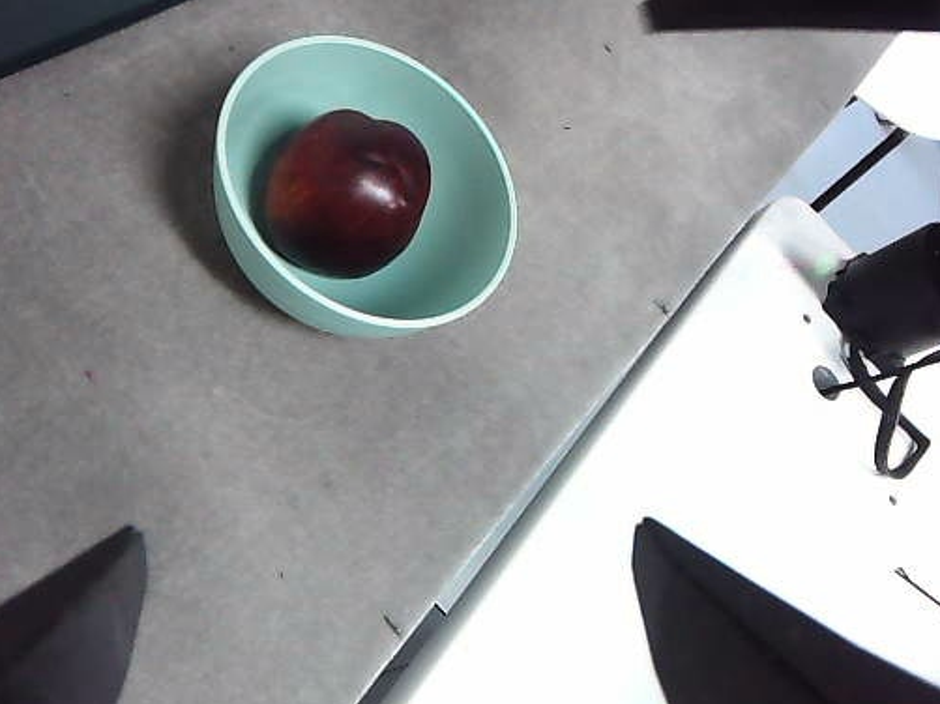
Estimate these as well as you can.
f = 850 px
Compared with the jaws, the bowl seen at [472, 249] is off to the right.
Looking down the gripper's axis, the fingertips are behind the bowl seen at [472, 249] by 22.5 centimetres.
